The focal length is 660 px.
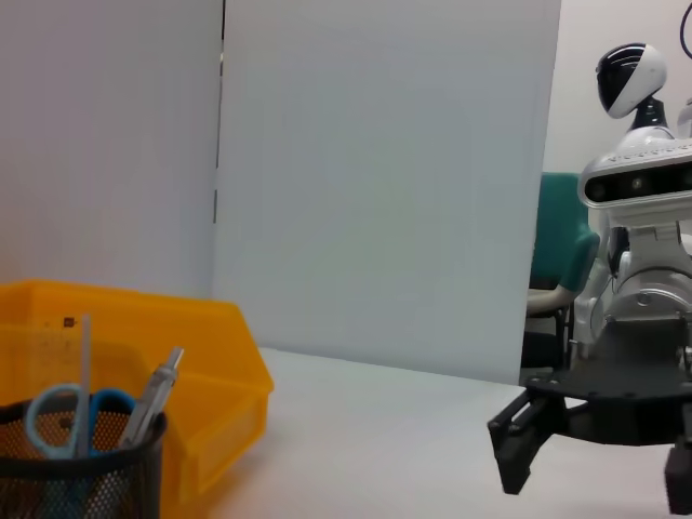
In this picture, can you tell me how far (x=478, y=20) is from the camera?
74.8 cm

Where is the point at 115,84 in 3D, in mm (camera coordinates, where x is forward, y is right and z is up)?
(627, -211, 168)

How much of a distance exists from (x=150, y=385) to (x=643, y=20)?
101.64 inches

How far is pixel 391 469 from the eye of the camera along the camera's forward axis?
510 mm

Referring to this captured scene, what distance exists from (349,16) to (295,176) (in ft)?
0.652

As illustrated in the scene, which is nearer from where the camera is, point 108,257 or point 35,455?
point 35,455

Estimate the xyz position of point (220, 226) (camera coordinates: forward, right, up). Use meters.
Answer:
(0.850, -0.153, 0.046)

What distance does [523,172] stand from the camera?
2.467 ft

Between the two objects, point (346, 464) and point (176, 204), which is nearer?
point (346, 464)

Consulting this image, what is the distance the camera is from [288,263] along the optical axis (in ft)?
2.735

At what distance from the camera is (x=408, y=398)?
0.682m

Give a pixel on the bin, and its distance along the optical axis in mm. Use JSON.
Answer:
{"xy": [207, 358], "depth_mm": 506}

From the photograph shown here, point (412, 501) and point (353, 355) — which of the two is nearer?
point (412, 501)

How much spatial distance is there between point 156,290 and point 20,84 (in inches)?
11.24

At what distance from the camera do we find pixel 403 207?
791mm

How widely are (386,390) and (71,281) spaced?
0.332 meters

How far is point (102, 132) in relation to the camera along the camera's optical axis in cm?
61.4

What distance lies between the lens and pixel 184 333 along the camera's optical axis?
1.668ft
